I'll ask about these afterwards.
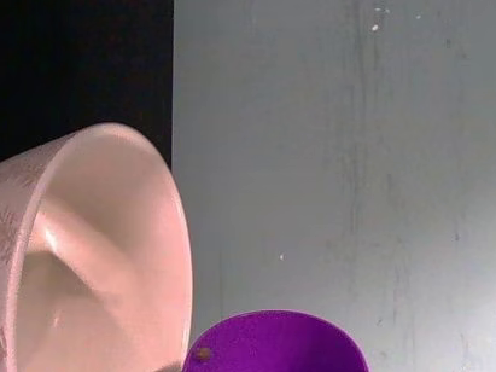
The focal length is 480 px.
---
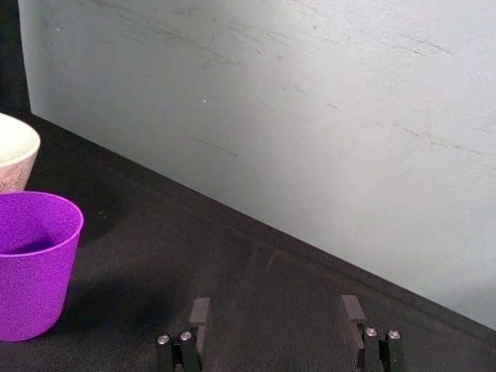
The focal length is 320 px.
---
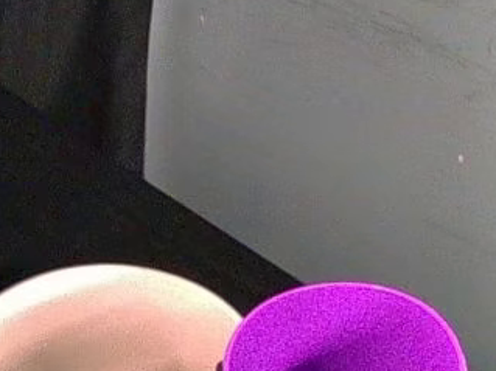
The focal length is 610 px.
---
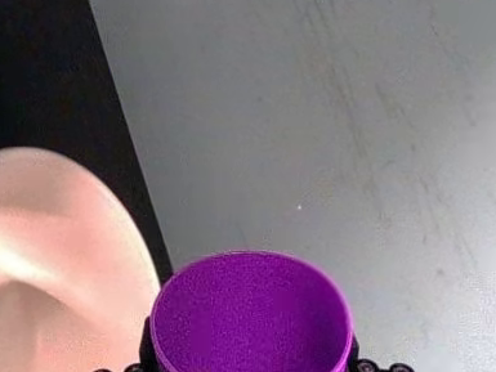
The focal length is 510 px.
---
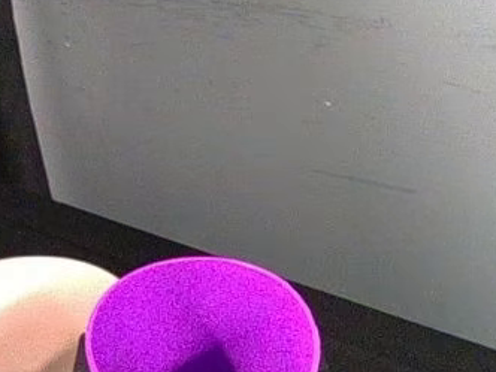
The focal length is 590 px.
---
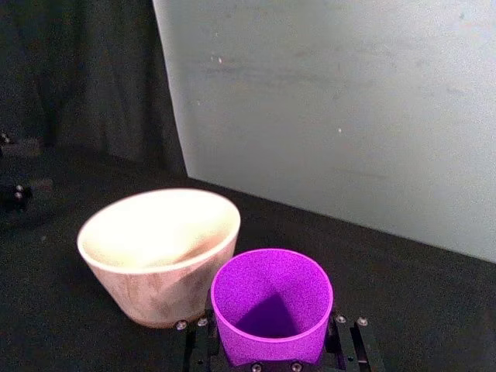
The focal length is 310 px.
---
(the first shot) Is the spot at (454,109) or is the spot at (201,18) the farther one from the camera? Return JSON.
{"value": "spot at (201,18)"}
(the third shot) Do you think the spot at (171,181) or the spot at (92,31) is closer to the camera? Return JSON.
{"value": "spot at (92,31)"}
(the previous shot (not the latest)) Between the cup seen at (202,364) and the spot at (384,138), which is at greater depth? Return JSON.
{"value": "spot at (384,138)"}
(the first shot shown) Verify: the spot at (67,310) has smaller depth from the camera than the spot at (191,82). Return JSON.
{"value": true}
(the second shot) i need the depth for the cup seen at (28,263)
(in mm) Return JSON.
{"value_mm": 172}
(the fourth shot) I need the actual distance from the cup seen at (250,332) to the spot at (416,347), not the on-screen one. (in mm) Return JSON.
{"value_mm": 552}
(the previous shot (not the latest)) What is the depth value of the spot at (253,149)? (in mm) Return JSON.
{"value_mm": 787}
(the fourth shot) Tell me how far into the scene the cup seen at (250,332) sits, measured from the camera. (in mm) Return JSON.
{"value_mm": 163}
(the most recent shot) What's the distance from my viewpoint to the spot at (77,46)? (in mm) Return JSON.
{"value_mm": 748}
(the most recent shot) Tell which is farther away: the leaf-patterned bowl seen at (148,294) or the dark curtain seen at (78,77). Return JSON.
{"value": "dark curtain"}
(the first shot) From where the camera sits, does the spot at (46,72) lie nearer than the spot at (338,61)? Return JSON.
{"value": true}
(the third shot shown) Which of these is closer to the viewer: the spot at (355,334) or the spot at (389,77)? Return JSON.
{"value": "spot at (355,334)"}
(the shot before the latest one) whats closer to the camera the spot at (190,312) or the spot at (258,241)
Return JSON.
{"value": "spot at (190,312)"}
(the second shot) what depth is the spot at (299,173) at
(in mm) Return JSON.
{"value_mm": 710}
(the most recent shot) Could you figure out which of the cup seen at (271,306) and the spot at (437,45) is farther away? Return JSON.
{"value": "spot at (437,45)"}
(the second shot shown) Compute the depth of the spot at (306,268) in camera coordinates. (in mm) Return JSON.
{"value_mm": 376}
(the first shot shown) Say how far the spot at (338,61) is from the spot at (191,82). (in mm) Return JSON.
{"value_mm": 227}
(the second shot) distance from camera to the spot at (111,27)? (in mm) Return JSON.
{"value_mm": 734}
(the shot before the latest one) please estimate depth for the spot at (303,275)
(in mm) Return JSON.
{"value_mm": 837}
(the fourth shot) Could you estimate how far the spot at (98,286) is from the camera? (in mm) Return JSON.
{"value_mm": 265}
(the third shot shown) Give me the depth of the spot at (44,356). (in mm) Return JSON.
{"value_mm": 320}
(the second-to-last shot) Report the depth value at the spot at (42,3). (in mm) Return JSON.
{"value_mm": 849}
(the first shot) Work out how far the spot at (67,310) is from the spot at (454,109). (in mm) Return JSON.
{"value_mm": 582}
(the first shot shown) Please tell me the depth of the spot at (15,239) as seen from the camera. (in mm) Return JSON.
{"value_mm": 127}
